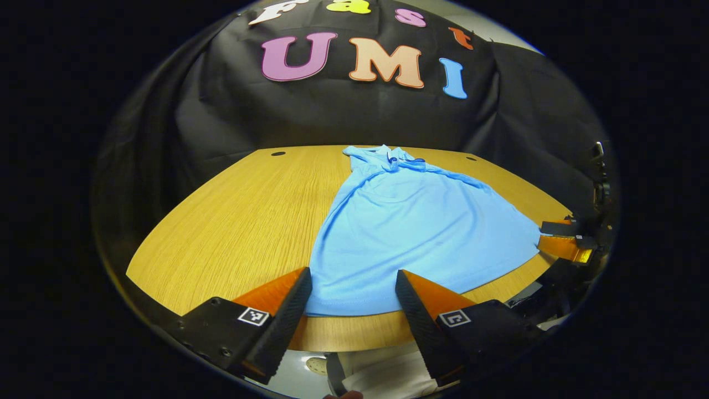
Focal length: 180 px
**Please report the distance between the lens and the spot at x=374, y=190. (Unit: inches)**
12.1

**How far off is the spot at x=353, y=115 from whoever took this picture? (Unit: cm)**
63.4

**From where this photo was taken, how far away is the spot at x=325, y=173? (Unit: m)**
0.397

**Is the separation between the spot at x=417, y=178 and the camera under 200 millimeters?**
no

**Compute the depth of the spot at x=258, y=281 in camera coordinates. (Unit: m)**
0.138

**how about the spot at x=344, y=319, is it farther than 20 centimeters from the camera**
no

